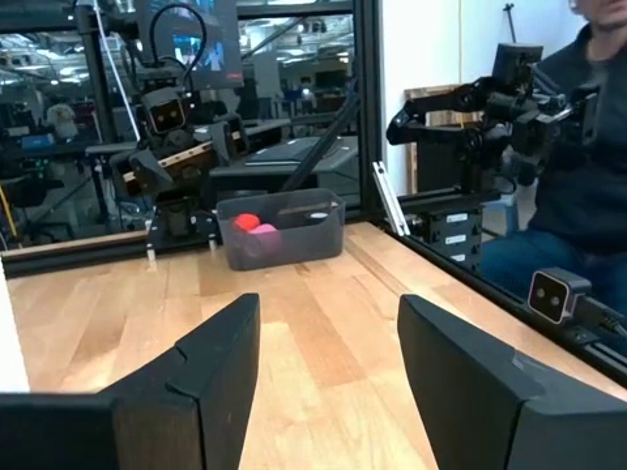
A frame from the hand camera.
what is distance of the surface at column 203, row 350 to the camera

0.072m.

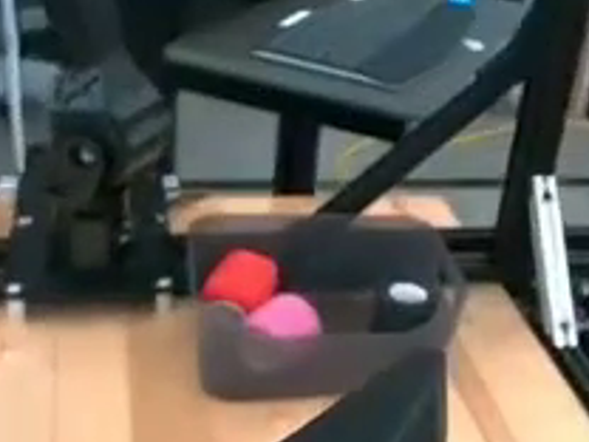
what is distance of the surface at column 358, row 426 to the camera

0.083m.

